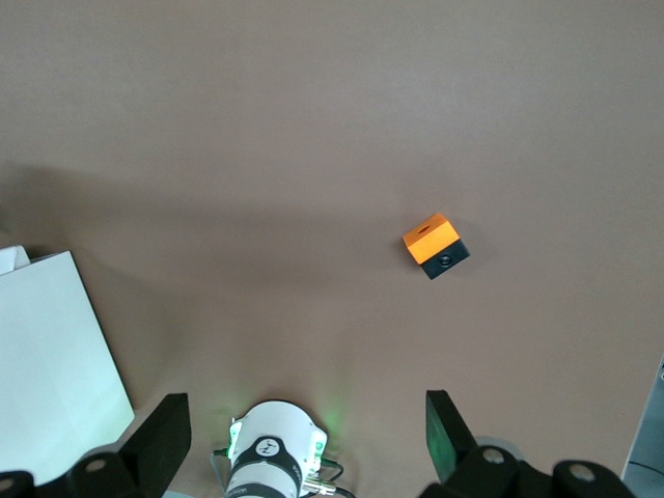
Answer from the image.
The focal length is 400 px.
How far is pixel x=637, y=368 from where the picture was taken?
716 millimetres
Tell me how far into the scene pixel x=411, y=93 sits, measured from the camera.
614 millimetres
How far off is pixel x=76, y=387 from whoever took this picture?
653 millimetres
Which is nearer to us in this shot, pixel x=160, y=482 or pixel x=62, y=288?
Pixel x=160, y=482
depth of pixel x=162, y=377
782 millimetres
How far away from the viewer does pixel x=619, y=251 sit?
660 millimetres
